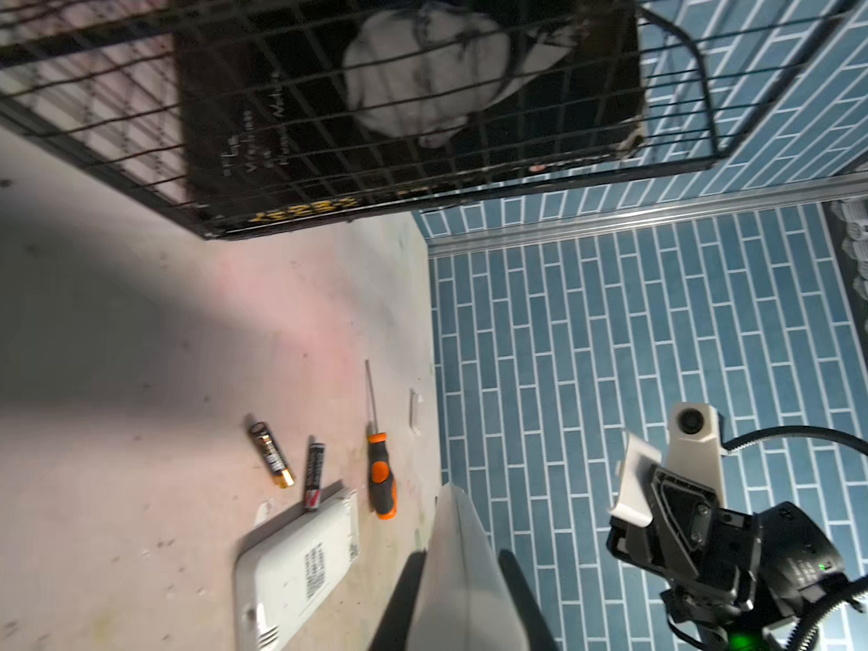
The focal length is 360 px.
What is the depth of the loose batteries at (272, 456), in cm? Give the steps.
True size ≈ 4.5 cm
Endpoints: (254, 423), (289, 486)
Size in pixels = √((289 - 254)² + (486 - 423)²) = 72 px
Distance = focal length × true size / size in pixels = 360 × 4.5 / 72 = 22.5 cm
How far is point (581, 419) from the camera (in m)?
0.761
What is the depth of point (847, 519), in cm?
66.7
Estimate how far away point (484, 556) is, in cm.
7.7
